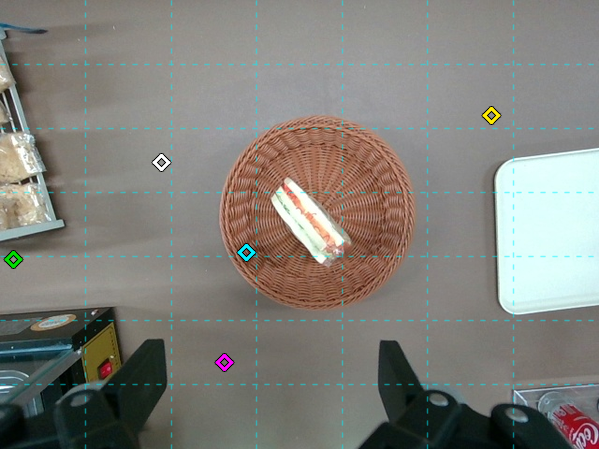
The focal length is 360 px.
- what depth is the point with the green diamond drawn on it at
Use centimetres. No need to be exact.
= 61
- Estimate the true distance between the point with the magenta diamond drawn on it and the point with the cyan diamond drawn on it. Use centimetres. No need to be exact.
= 22
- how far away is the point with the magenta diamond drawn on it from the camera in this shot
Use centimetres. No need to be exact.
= 64
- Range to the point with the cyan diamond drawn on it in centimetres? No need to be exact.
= 58
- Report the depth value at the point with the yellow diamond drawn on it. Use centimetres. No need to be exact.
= 57
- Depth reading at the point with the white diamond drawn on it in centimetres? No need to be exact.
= 59
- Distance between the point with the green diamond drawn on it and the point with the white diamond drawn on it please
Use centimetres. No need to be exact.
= 31
